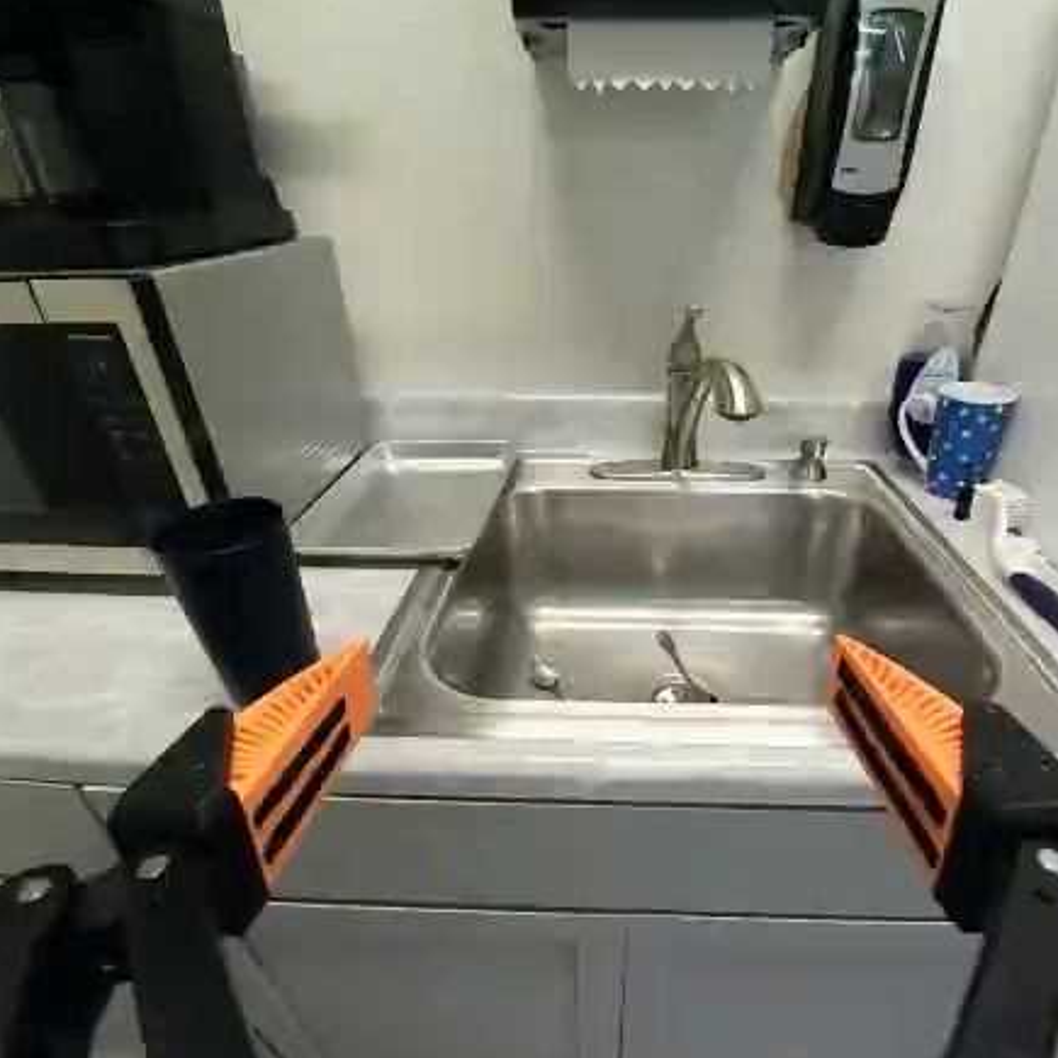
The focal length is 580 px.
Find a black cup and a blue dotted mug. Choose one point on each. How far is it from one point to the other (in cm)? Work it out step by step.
Black cup: pixel (224, 553), depth ≈ 39.9 cm
Blue dotted mug: pixel (976, 412), depth ≈ 71.8 cm
Difference across the image ≈ 74.8 cm
Depth difference = 71.8 − 39.9 = 31.9 cm
Total distance = √(difference across the image² + depth difference²) = √(74.8² + 31.9²) = 81.3 cm
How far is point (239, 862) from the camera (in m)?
0.12
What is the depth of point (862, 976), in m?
0.57
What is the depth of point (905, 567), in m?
0.70
